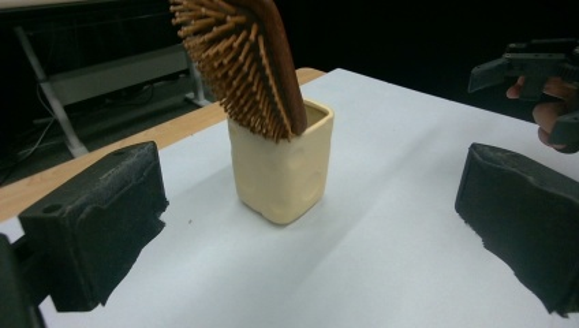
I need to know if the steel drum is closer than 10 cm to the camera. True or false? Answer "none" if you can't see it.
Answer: none
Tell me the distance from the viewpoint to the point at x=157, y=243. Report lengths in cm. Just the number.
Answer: 29.4
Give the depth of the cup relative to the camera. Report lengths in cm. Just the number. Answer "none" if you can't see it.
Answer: 26.3
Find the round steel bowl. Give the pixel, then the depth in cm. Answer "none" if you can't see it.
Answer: none
